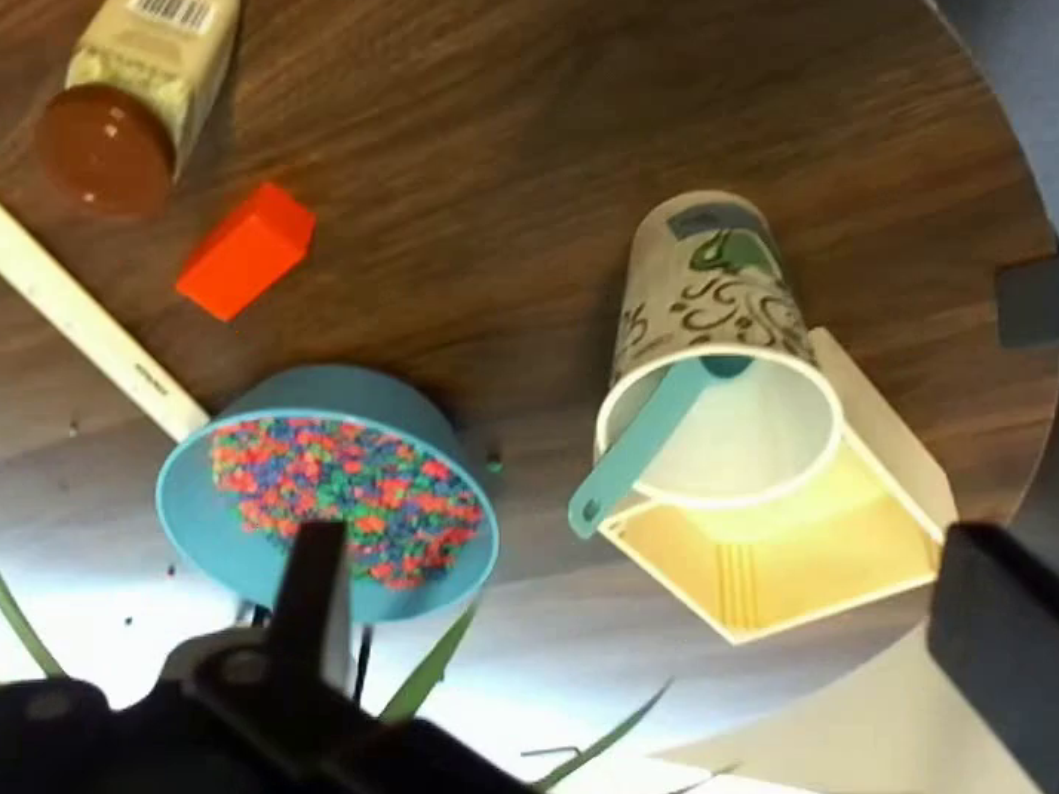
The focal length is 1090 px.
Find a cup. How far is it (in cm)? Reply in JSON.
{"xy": [752, 443], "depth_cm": 43.9}
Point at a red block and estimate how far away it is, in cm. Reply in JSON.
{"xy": [251, 250], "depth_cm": 47.1}
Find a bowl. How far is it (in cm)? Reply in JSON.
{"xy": [330, 391], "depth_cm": 51.7}
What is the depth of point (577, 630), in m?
0.724
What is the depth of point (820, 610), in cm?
56.6
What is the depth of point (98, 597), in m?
0.752
